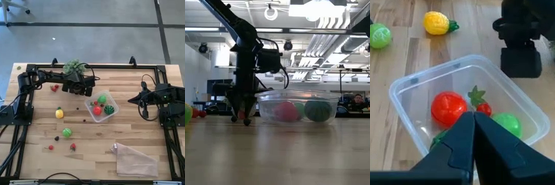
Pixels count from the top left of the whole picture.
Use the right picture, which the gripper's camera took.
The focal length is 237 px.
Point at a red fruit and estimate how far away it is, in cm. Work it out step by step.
Location: (448, 107)
Edge pixels: (435, 119), (459, 95)
Size in the image = sqrt((459 - 435)^2 + (119 - 95)^2) = 34 px
Physical size ≈ 5.3 cm
Distance = focal length * physical size / size in the image = 237 * 5.3 / 34 = 36.9 cm
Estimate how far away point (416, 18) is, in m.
0.578
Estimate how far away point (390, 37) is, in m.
0.476
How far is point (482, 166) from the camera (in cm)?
8.3
